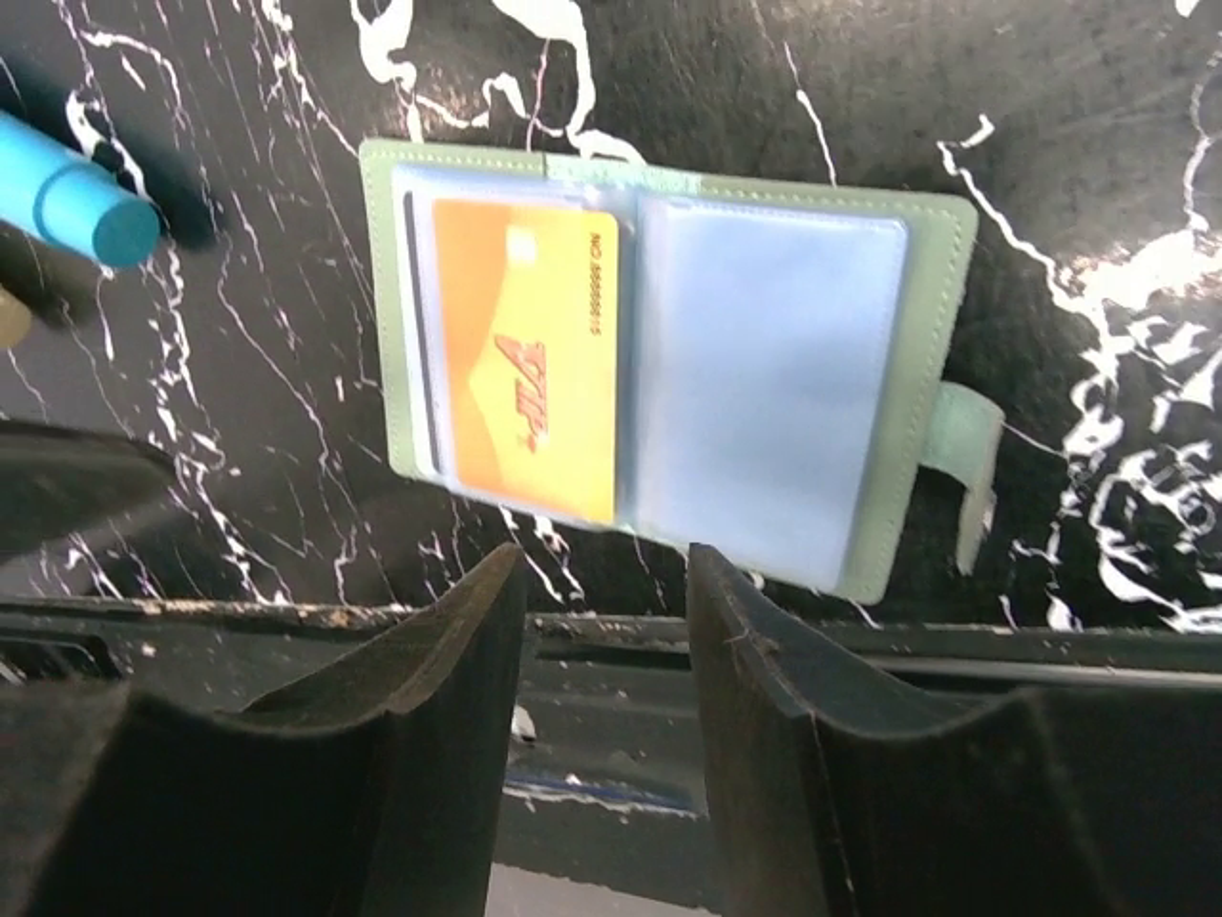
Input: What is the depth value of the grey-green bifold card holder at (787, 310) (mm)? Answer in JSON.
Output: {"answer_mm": 168}
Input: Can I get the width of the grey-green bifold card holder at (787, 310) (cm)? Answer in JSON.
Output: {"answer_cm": 9.8}
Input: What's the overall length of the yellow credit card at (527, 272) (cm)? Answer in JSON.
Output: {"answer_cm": 8.5}
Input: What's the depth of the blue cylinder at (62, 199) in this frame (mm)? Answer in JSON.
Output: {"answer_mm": 232}
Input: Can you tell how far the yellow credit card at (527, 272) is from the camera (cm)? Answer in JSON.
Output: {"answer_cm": 19.1}
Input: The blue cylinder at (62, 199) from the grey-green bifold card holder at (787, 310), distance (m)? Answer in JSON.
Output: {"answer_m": 0.227}
